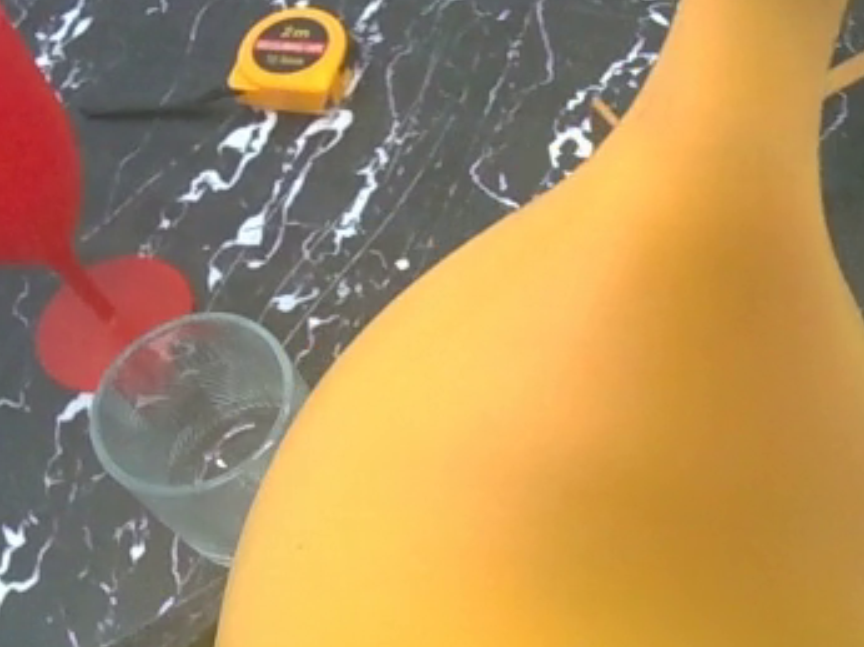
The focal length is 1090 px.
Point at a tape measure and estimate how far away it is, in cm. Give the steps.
Pixel: (288, 78)
Opposite edges: (235, 61), (353, 61)
Apparent span = 353 - 235 = 118 px
True span ≈ 6.1 cm
Depth = focal length · true span / apparent span = 1090 · 6.1 / 118 = 56.3 cm
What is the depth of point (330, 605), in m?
0.084
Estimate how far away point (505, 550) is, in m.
0.077
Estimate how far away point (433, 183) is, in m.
0.529
